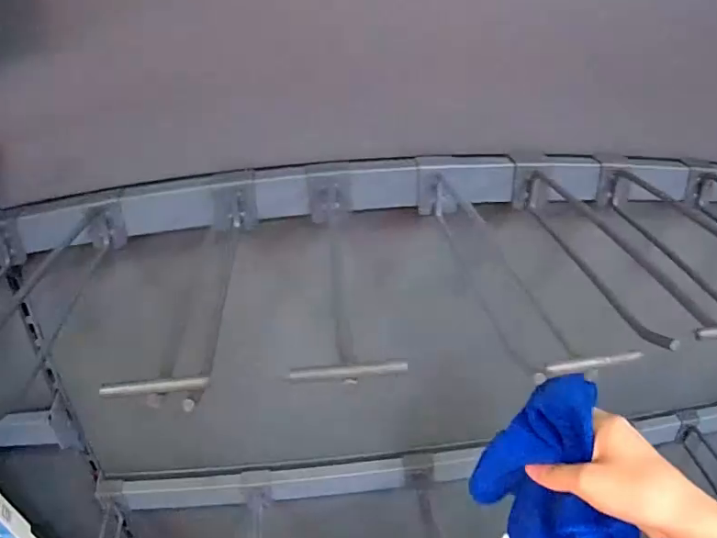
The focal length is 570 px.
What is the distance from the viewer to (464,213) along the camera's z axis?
401mm

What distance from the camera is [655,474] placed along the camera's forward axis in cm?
27.8

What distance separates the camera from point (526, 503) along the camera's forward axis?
0.350 metres

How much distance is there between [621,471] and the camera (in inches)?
11.26

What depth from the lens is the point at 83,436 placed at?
0.509 meters

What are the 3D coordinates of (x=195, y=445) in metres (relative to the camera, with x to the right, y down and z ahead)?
(-0.158, 0.163, 0.504)

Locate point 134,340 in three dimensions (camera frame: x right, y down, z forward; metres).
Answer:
(-0.190, 0.055, 0.449)

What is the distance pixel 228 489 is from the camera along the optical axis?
1.701 ft

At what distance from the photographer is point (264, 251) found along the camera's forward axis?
1.339 feet

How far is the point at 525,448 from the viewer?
0.347 metres

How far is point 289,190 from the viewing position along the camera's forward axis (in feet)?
1.238
